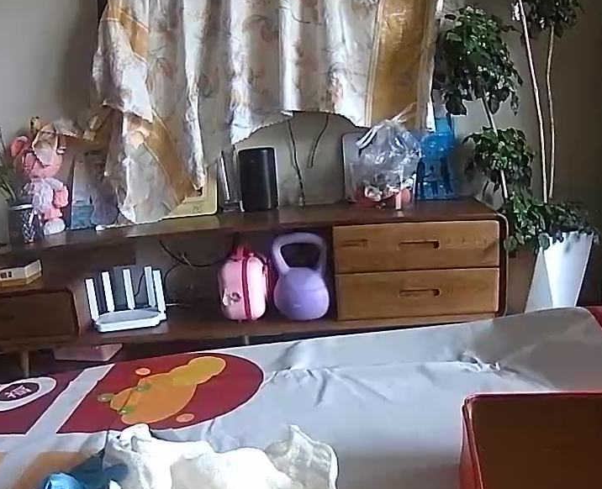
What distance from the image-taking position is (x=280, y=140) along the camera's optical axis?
7.024 ft

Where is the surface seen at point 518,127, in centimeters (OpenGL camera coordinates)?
(68.6, 39.8, -192.0)

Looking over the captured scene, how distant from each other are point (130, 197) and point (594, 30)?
1616mm

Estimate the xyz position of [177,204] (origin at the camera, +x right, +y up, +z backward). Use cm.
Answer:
(-41.1, 14.1, -207.9)

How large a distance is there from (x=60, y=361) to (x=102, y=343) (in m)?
0.256

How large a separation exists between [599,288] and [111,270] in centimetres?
164.8

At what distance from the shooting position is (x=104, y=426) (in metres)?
0.621

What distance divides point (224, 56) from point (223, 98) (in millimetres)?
139

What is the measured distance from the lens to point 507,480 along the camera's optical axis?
448 millimetres

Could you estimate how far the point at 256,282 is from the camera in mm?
1906

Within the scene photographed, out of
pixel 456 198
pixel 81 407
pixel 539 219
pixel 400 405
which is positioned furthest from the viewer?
pixel 456 198

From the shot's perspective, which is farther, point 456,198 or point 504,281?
point 456,198

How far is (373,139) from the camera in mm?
1925

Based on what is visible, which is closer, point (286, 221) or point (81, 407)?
point (81, 407)

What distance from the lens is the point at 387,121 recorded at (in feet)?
6.328

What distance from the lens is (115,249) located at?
2041 mm

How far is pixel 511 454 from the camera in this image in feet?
1.595

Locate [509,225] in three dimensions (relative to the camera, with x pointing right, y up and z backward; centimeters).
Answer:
(62.2, 7.0, -181.7)

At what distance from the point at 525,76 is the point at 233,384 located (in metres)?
1.555

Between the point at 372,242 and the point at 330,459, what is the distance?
1428 millimetres

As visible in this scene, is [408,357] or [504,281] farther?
[504,281]

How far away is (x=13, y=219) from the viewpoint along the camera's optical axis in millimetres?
2018

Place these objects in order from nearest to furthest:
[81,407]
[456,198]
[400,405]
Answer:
1. [400,405]
2. [81,407]
3. [456,198]
